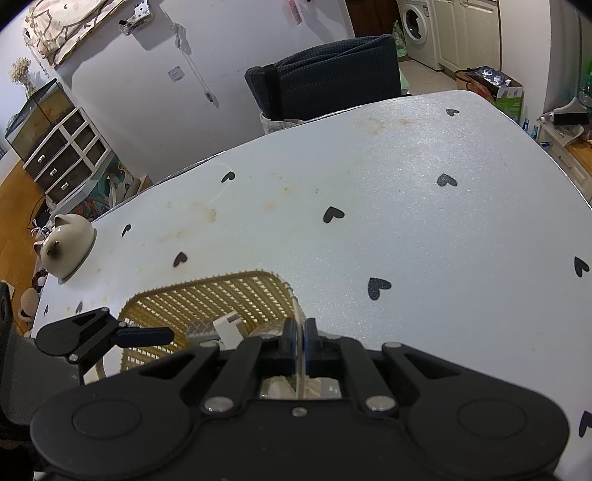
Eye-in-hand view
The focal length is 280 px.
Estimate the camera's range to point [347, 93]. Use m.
0.584 meters

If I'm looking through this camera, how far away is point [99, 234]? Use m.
0.550 meters

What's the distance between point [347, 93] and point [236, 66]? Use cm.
55.4 centimeters

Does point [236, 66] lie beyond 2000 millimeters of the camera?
no

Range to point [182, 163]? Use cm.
116.2 centimeters

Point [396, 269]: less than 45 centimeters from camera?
yes

